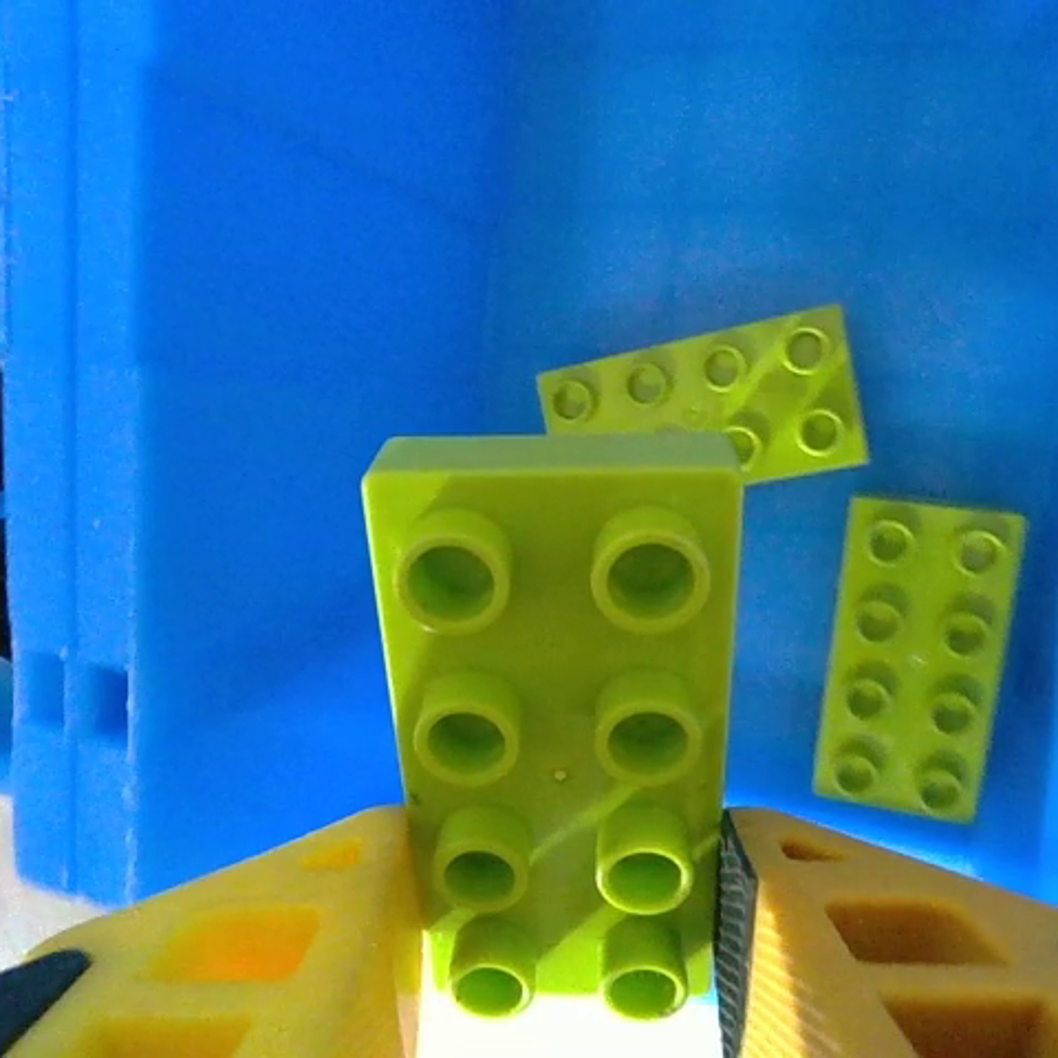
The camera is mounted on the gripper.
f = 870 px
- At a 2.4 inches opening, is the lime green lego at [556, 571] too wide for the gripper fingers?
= no
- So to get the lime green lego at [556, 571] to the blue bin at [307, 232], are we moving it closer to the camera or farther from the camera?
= farther
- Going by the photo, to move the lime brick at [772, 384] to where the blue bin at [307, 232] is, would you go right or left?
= left
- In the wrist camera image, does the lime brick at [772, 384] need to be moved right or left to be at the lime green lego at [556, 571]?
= left
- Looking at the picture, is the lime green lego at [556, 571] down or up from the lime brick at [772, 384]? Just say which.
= down
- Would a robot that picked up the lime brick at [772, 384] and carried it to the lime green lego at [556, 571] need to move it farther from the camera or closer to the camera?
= closer
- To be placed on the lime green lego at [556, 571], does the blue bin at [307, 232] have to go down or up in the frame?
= down
